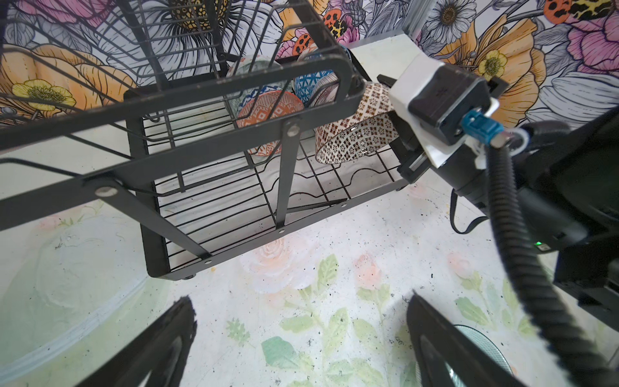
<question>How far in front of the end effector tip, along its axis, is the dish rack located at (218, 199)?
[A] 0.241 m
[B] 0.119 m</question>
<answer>[A] 0.241 m</answer>
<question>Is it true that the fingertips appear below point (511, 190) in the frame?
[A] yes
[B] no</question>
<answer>[A] yes</answer>
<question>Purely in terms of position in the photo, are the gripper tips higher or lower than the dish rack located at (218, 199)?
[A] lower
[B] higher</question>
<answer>[A] lower</answer>
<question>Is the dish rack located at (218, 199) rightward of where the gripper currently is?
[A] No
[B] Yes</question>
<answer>[A] No</answer>
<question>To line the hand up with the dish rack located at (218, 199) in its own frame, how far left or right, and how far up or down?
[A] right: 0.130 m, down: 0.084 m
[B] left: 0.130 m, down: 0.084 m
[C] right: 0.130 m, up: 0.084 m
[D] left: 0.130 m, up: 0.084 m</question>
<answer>[B] left: 0.130 m, down: 0.084 m</answer>
